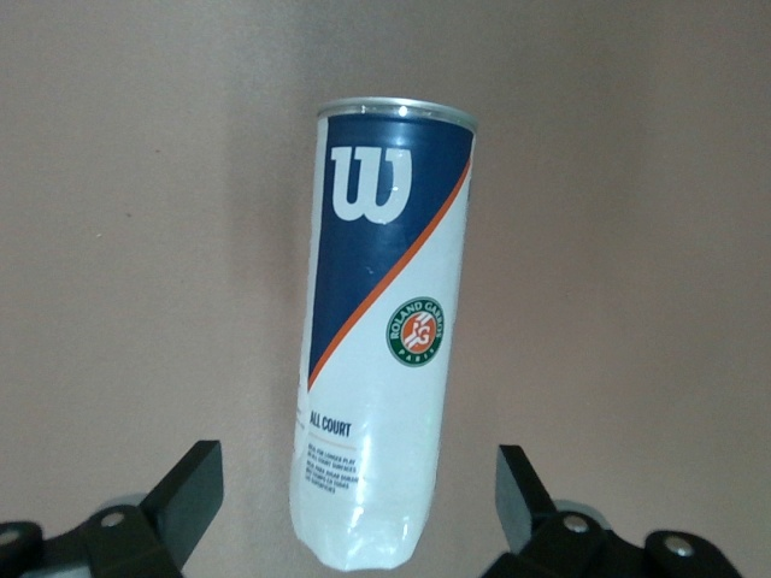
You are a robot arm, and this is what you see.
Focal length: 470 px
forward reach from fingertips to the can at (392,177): 1.2 inches
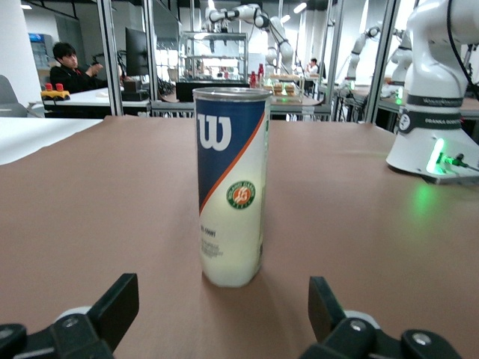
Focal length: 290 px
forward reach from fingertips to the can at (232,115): 3.8 inches
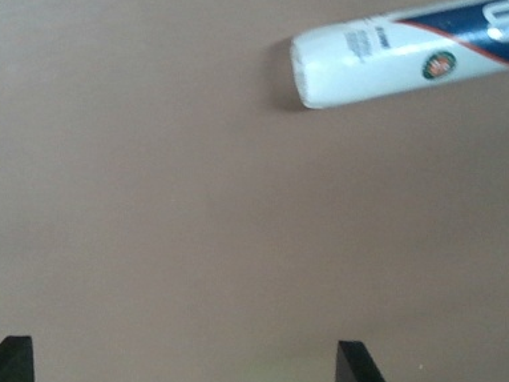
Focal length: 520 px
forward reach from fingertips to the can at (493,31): 11.5 inches
